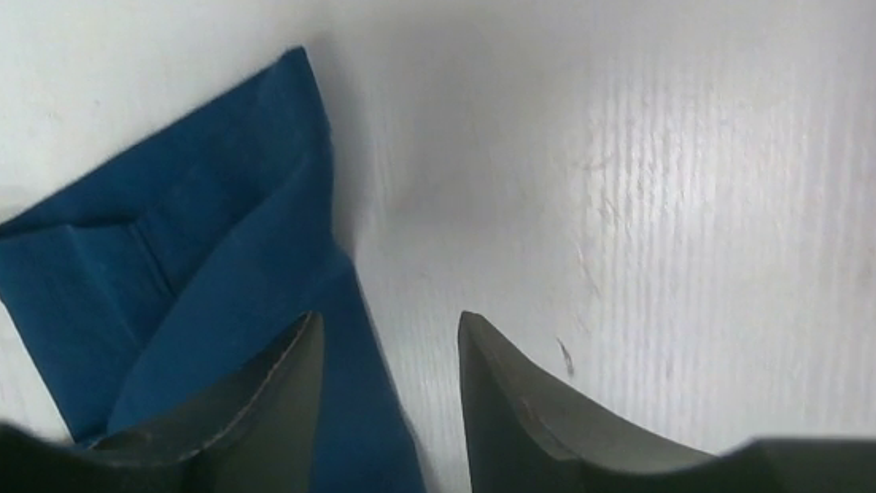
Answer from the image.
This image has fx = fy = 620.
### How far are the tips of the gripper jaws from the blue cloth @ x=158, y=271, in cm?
10.0

